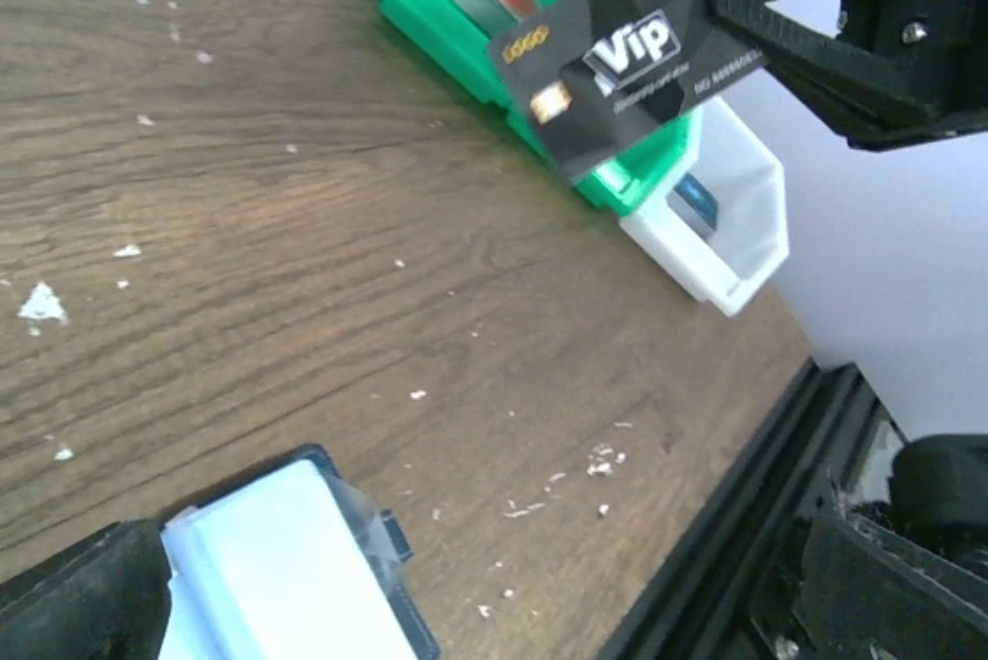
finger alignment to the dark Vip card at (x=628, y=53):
1.9 inches right, 2.0 inches up.
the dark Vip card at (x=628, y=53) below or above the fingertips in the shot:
Above.
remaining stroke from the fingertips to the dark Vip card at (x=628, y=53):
6.7 inches.
